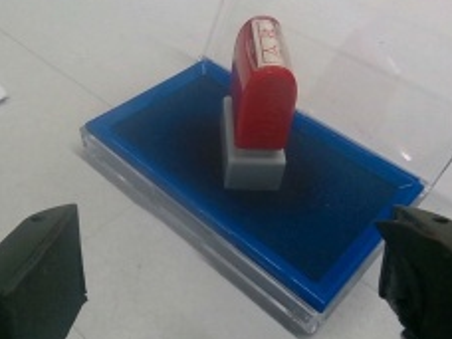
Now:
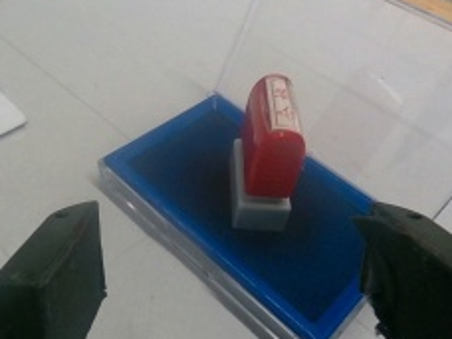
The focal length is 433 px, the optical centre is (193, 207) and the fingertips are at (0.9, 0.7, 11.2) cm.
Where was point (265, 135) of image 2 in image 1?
[252, 75]
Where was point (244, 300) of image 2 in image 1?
[241, 264]
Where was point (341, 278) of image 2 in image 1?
[344, 235]
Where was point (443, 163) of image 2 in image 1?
[445, 119]
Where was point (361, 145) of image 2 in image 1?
[362, 106]
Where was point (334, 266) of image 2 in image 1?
[336, 223]
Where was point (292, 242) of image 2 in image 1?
[290, 200]
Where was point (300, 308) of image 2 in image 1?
[301, 268]
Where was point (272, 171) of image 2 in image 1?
[261, 116]
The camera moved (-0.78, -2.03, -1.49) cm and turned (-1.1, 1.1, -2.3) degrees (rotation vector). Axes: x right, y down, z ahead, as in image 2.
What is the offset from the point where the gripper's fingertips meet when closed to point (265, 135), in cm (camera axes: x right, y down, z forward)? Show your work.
Same point in image 1: (252, 75)
Lens distortion: small
With the camera's turn undone = (252, 75) rotated by (1.1, -1.1, 2.3) degrees = (249, 69)
Disparity in y = 69 - 135 = -66 px
Pixels from centre = 69 - 207 = -138 px
Depth = (focal length × move down - pixels from centre × move ahead) / disparity = (433 × (-2.03) - (-138) × (-1.49)) / (-66) = (-878.99 - 205.62) / (-66) = -1084.61 / (-66) = 16.4 cm
Right of the camera = (x - centre x) × depth / focal length = (265 - 193) × 16.4 / 433 = 2.7 cm
Down from the camera = (y - centre y) × depth / focal length = (135 - 207) × 16.4 / 433 = -2.7 cm
From the fingertips = (right, down, depth) - fingertips = (2.7, -2.7, 16.4) - (0.9, 0.7, 11.2) = (1.8, -3.4, 5.2) cm
Would the fingertips close on that exact spot? no
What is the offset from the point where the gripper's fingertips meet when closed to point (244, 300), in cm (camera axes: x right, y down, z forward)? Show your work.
Same point in image 1: (241, 264)
Lens distortion: small
With the camera's turn undone = (241, 264) rotated by (1.1, -1.1, 2.3) degrees = (230, 257)
Disparity in y = 257 - 300 = -43 px
Pixels from centre = 257 - 207 = 50 px
Depth = (focal length × move down - pixels from centre × move ahead) / disparity = (433 × (-2.03) - 50 × (-1.49)) / (-43) = (-878.99 - (-74.5)) / (-43) = -804.49 / (-43) = 18.7 cm
Right of the camera = (x - centre x) × depth / focal length = (244 - 193) × 18.7 / 433 = 2.2 cm
Down from the camera = (y - centre y) × depth / focal length = (300 - 207) × 18.7 / 433 = 4.0 cm
From the fingertips = (right, down, depth) - fingertips = (2.2, 4.0, 18.7) - (0.9, 0.7, 11.2) = (1.3, 3.3, 7.5) cm
Would the fingertips close on that exact spot? no
